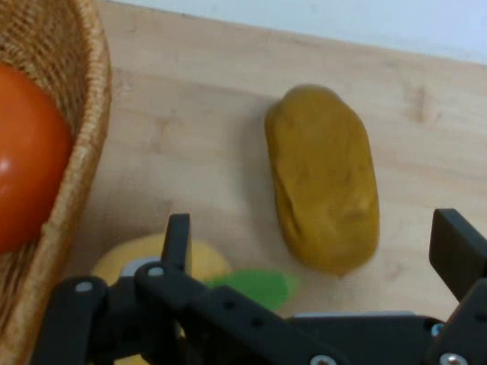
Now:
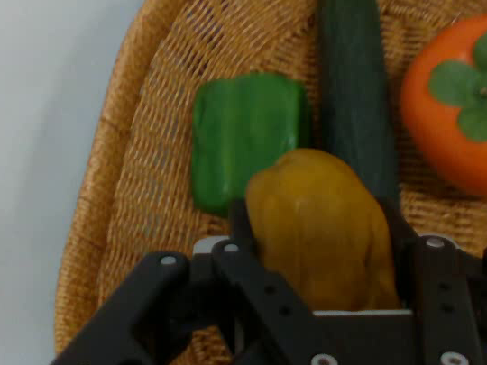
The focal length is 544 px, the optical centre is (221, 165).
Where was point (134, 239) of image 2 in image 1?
out of view
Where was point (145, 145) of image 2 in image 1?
out of view
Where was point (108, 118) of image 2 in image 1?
out of view
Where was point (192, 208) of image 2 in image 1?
out of view
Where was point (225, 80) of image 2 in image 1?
out of view
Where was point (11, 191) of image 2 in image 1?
out of view
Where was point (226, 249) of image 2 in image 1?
on the gripper
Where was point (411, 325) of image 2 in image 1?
on the gripper
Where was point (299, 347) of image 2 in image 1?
on the gripper
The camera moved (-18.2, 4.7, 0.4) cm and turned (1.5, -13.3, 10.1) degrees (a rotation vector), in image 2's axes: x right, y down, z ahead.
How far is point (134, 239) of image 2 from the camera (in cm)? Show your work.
In image 1: out of view, so can't triangulate
Estimated depth ≈ 31.1 cm
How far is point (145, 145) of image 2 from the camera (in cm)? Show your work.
In image 1: out of view, so can't triangulate
Estimated depth ≈ 32.3 cm
